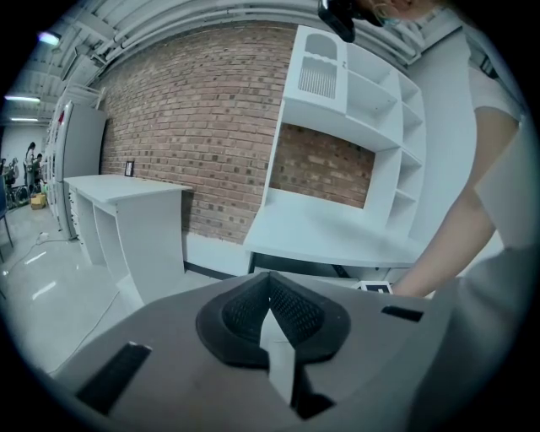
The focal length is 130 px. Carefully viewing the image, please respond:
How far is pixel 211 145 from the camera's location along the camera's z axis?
80.2cm

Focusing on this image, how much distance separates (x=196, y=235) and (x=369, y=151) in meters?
1.56

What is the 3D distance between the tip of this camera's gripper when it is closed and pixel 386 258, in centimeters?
39.6

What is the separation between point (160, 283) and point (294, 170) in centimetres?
121.8

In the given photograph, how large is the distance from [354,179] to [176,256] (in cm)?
148.8

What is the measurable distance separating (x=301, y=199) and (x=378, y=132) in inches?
23.77

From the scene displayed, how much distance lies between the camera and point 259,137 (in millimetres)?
793

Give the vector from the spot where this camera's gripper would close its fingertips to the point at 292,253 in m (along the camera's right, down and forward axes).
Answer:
(0.039, 0.031, 0.150)

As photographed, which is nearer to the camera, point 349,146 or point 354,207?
point 349,146

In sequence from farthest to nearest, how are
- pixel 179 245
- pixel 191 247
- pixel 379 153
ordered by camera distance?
1. pixel 191 247
2. pixel 179 245
3. pixel 379 153

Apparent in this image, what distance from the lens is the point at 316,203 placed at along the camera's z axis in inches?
32.25

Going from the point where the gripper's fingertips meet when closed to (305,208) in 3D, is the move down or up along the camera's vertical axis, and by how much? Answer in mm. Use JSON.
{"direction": "up", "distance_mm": 85}

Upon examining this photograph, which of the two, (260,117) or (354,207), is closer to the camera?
(260,117)

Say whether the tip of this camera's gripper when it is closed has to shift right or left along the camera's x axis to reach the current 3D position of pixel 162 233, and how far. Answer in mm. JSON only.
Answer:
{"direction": "left", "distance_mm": 669}

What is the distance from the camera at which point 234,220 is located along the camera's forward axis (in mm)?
937

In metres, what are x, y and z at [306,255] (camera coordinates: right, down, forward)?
(0.079, 0.090, 0.262)

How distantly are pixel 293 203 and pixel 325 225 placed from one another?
0.35 meters

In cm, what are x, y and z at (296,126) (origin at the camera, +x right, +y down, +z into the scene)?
(18.1, -59.4, 76.4)

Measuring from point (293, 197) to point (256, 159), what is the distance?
0.36m

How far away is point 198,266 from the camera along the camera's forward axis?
3.443 ft

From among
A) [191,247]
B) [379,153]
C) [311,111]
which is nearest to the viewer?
[311,111]

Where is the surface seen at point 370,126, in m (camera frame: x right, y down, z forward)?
(0.524, -0.452, 0.482)

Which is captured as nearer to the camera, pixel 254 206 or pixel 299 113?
pixel 299 113

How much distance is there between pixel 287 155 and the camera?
81.9 centimetres

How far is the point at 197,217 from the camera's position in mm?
931

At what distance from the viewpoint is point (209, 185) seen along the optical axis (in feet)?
2.86

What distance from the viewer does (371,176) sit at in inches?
29.92
